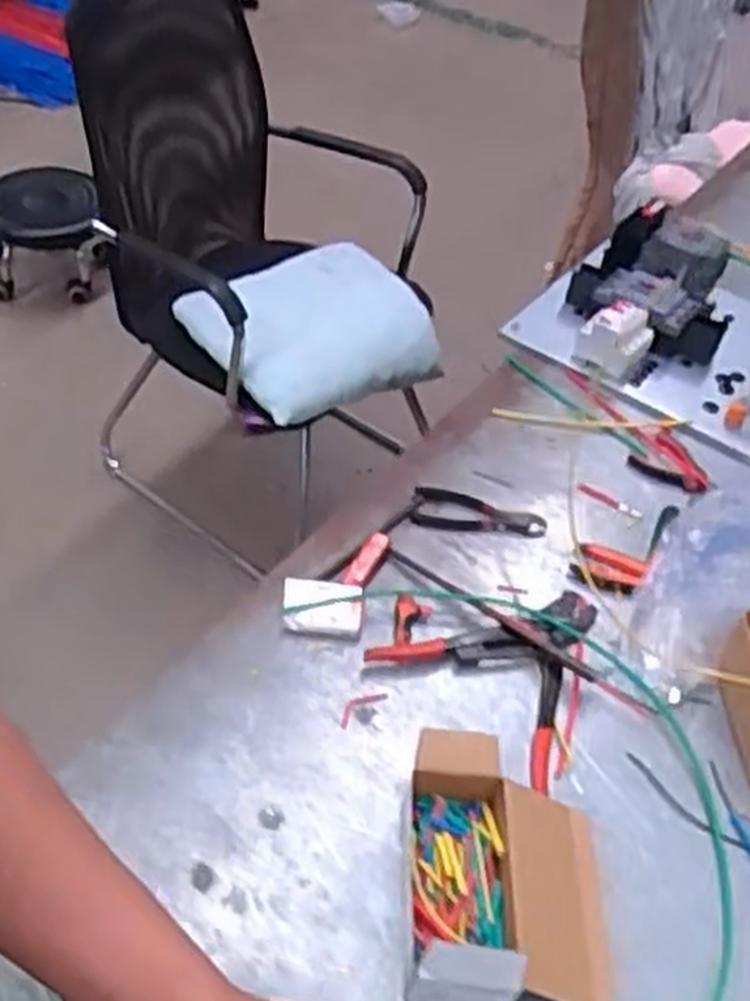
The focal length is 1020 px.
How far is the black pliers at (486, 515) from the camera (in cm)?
123.2
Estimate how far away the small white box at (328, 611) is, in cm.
111.8
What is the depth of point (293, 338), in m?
1.69
